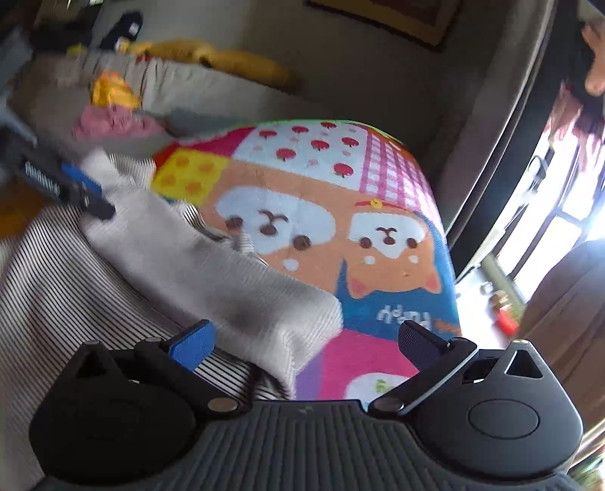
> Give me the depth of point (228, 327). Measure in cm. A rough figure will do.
21 centimeters
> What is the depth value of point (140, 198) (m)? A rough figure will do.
0.26 meters
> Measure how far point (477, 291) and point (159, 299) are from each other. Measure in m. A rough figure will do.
2.61 meters
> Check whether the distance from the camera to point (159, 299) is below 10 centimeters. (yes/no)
No
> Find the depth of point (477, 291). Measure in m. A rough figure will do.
2.22 meters
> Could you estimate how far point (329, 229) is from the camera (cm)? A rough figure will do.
36 centimeters
